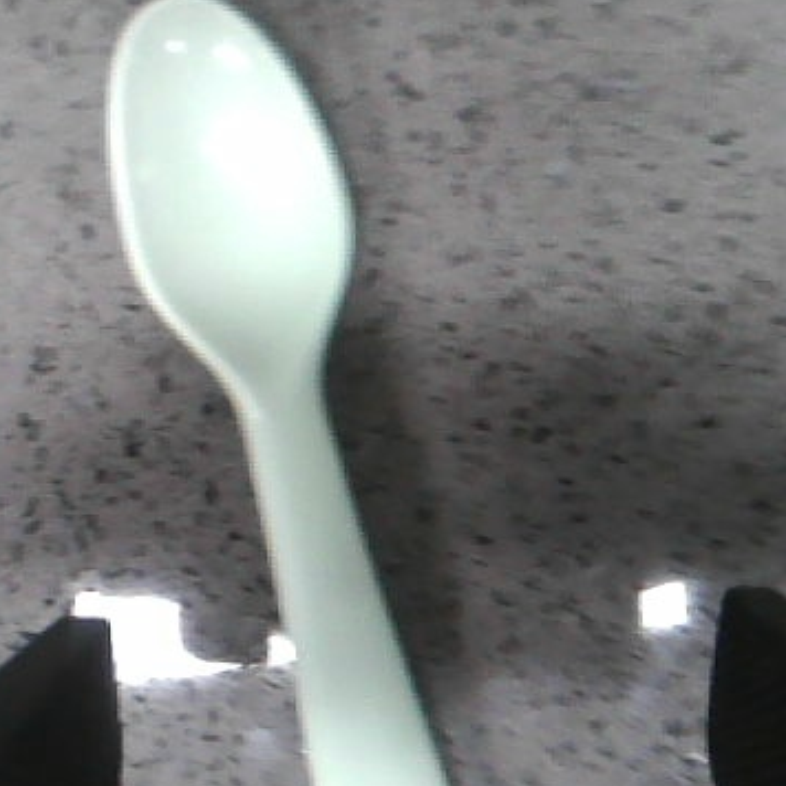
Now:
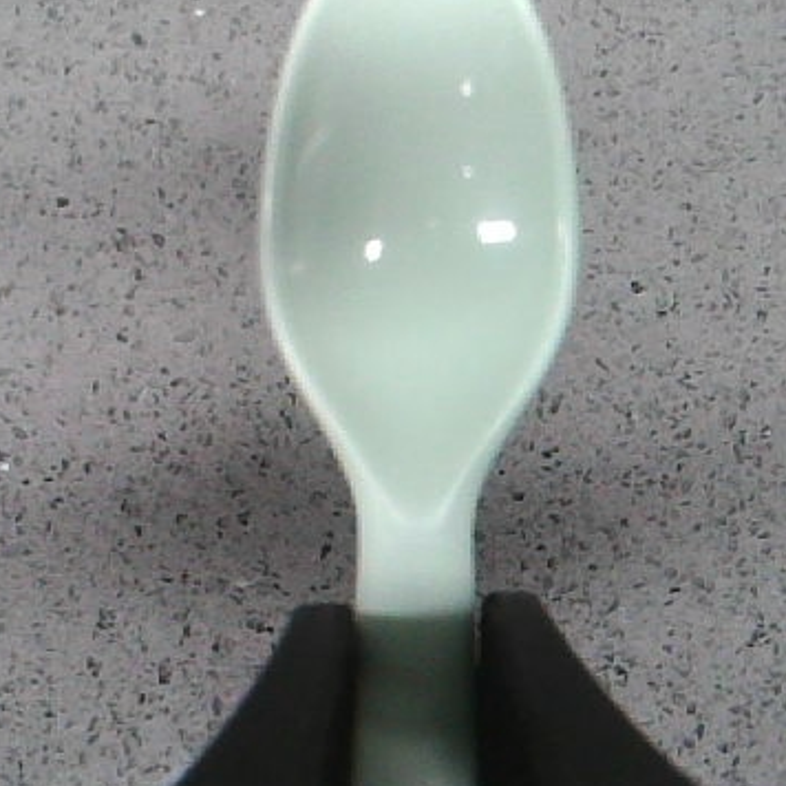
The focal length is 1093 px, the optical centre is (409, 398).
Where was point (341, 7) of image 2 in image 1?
moved
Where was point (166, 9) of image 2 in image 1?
out of view
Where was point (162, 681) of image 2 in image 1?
[134, 451]
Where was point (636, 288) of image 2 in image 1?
out of view
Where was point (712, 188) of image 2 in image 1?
out of view
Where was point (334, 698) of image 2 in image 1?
on the gripper
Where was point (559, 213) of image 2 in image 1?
moved
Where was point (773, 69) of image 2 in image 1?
out of view
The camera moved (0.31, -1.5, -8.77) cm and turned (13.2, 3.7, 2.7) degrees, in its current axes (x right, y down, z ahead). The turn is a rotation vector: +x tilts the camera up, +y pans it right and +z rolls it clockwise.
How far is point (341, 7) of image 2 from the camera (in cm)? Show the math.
In image 1: it moved, so can't triangulate
Estimated depth ≈ 14.0 cm
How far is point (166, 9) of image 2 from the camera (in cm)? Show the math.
In image 1: out of view, so can't triangulate
Estimated depth ≈ 28.6 cm
